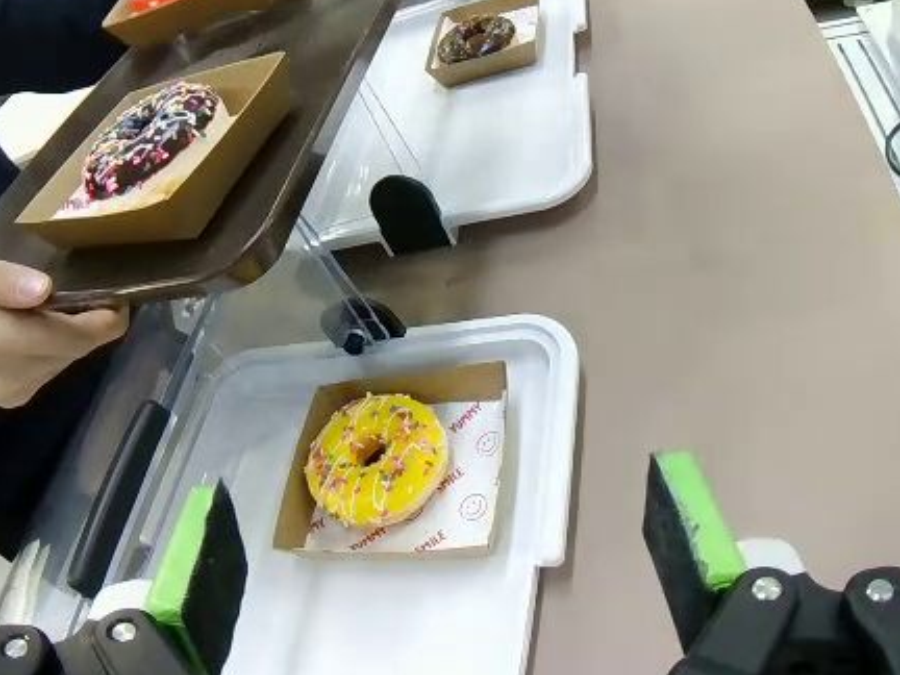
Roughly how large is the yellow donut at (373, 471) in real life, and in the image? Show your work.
Physical size: about 9.1 cm
Opposite edges: (339, 518), (418, 400)
Size in pixels = sqrt((418 - 339)^2 + (518 - 400)^2) = 142 px
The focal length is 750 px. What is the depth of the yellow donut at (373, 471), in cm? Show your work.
Distance = focal length * physical size / size in pixels = 750 * 9.1 / 142 = 48.1 cm
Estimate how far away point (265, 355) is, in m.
0.589
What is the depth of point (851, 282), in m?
0.449
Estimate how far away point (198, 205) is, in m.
0.324
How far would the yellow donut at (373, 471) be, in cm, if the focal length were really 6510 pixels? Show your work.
Distance = focal length * physical size / size in pixels = 6510 * 9.1 / 142 = 417.2 cm
